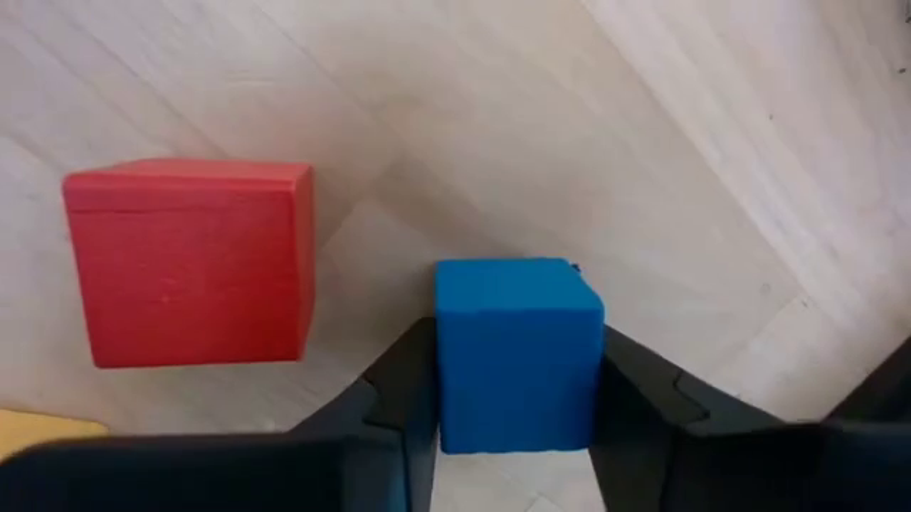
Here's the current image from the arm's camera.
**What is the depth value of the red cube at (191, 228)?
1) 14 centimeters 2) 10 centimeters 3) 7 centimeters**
3

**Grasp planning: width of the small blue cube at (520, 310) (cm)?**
3 centimeters

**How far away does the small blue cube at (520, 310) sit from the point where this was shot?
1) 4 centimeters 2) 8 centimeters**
2

